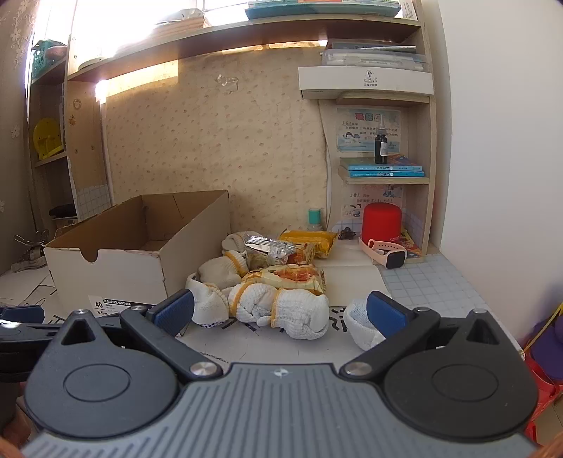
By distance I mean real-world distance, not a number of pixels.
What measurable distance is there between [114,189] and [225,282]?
0.511 meters

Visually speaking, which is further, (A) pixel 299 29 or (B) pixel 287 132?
(B) pixel 287 132

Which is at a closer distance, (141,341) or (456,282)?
(141,341)

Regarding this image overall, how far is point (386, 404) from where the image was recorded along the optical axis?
0.043 m

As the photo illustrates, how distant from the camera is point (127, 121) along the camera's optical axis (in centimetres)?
56.1

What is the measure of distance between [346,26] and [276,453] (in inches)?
21.65

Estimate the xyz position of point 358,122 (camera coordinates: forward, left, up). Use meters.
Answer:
(0.507, -0.159, 0.225)

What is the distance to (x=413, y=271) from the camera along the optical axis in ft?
1.382

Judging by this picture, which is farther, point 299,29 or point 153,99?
point 153,99

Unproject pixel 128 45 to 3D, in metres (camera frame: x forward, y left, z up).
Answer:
(0.385, 0.330, 0.391)

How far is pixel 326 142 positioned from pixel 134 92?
19.94 inches

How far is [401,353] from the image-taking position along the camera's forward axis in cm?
6.0

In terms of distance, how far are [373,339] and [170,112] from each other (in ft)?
2.036

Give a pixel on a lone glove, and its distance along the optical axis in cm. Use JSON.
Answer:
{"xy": [359, 324], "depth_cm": 25.8}

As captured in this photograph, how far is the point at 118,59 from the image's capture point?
390mm

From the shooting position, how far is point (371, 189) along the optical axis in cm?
55.5

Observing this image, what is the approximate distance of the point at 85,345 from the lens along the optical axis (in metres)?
0.053

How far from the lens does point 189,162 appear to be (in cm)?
58.9
